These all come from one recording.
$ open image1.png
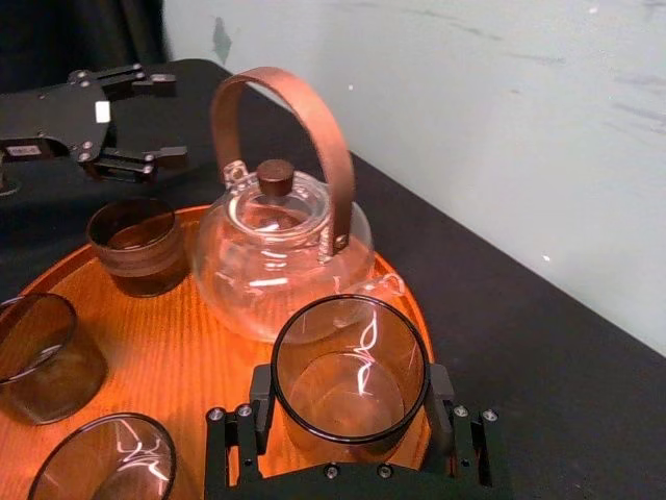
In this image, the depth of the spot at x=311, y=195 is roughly 30 centimetres.
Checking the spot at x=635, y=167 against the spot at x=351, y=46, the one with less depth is the spot at x=635, y=167.
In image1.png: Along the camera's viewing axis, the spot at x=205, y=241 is 30 centimetres out.
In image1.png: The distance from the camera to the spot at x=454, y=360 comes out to 32 centimetres.
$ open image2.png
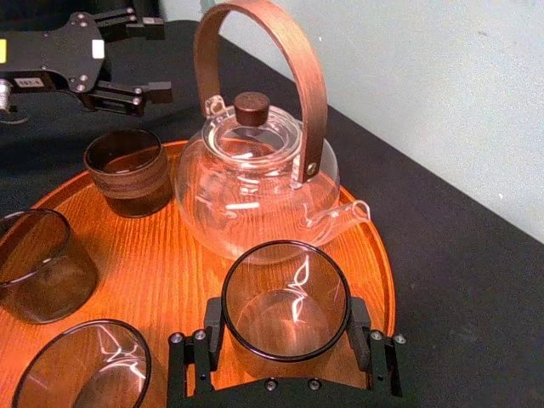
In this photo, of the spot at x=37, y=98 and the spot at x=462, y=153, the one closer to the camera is the spot at x=462, y=153.
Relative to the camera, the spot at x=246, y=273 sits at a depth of 19 centimetres.
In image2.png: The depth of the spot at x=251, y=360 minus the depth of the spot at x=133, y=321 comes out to -8 centimetres.
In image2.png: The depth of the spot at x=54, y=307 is 24 centimetres.
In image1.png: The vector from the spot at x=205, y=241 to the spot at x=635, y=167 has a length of 32 centimetres.
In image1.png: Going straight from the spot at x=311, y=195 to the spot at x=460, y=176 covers 20 centimetres.
